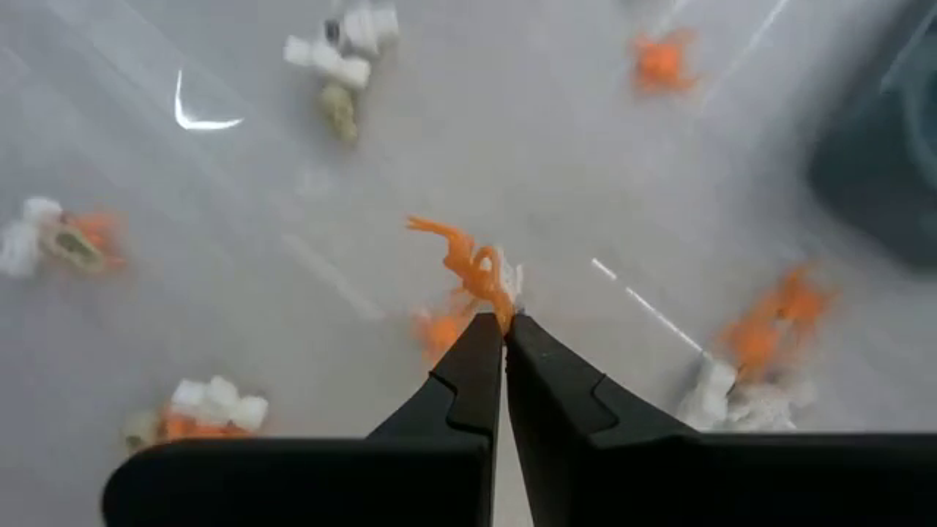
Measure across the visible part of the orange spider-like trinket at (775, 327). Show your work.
Physical size ≈ 4.5 cm
Edges: (738, 363), (818, 289)
Apparent size = √((818 - 738)² + (363 - 289)²) = 109 px
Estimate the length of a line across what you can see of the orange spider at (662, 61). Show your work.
Physical size ≈ 2.1 cm
Edges: (636, 63), (684, 60)
Apparent size = √((684 - 636)² + (63 - 60)²) = 48 px
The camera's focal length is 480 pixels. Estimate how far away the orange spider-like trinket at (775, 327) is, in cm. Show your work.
Distance from the camera = focal length · physical size / apparent size = 480 · 4.5 / 109 = 19.8 cm
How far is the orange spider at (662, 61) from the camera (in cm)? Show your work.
Distance from the camera = focal length · physical size / apparent size = 480 · 2.1 / 48 = 21.0 cm
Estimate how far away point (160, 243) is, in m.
0.210
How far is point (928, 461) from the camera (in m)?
0.036
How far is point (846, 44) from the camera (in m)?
0.203
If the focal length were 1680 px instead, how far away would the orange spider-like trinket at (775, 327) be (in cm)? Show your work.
Distance from the camera = focal length · physical size / apparent size = 1680 · 4.5 / 109 = 69.4 cm
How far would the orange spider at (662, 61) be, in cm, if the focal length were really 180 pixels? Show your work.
Distance from the camera = focal length · physical size / apparent size = 180 · 2.1 / 48 = 7.9 cm
